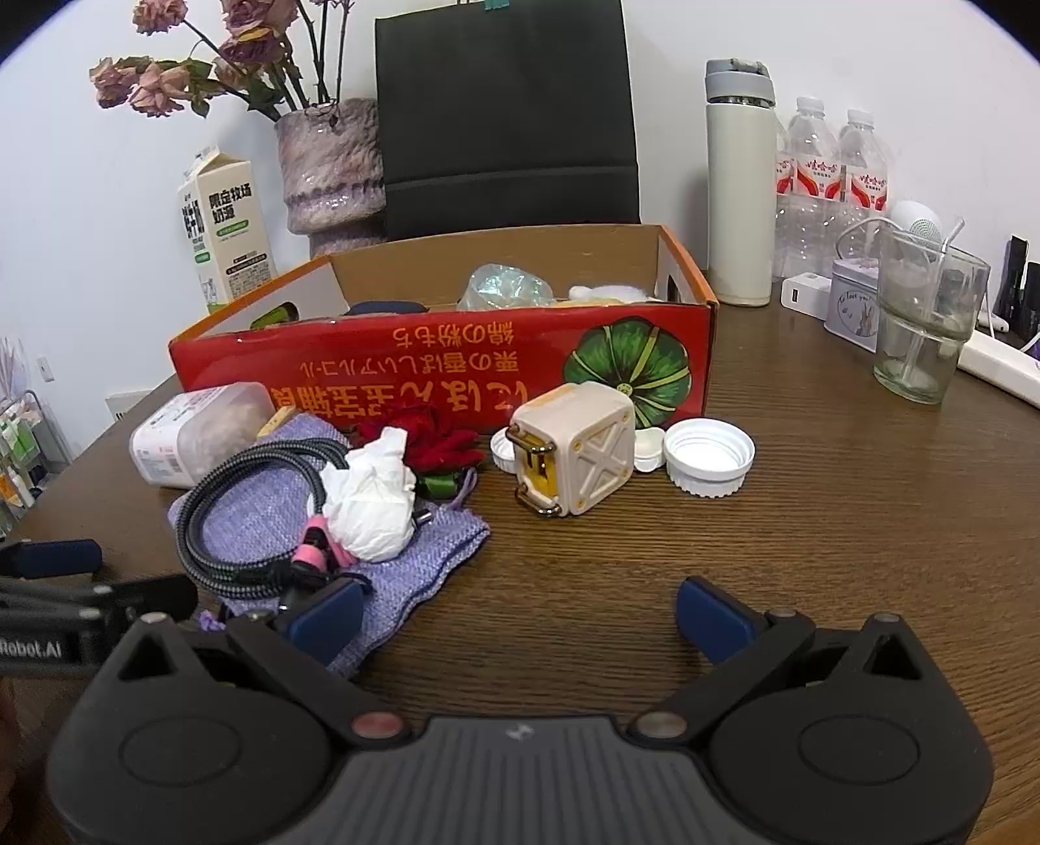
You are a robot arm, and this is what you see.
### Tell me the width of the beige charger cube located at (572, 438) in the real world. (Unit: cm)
roughly 4.9 centimeters

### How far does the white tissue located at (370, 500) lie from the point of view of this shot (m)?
roughly 0.165 meters

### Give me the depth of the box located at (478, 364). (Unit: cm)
roughly 22.1 centimeters

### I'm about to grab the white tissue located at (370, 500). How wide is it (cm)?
roughly 3.3 centimeters

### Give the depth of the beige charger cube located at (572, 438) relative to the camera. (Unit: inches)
roughly 6.8 inches

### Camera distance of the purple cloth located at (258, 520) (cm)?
roughly 18.9 centimeters

